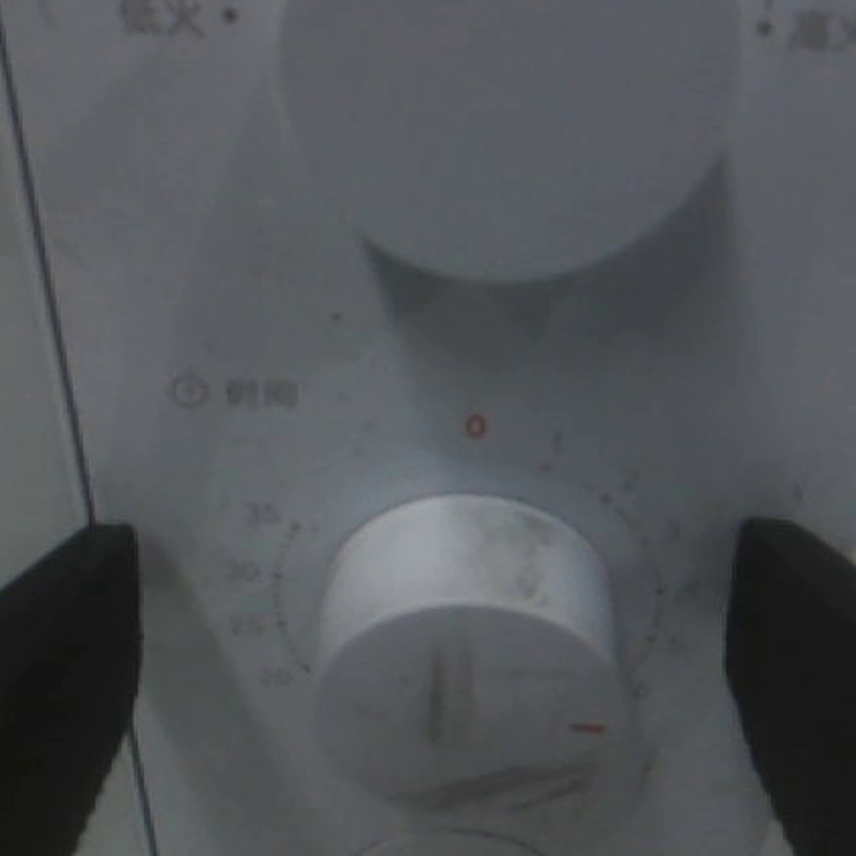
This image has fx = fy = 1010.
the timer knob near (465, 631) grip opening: 35 mm
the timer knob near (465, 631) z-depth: 113 mm
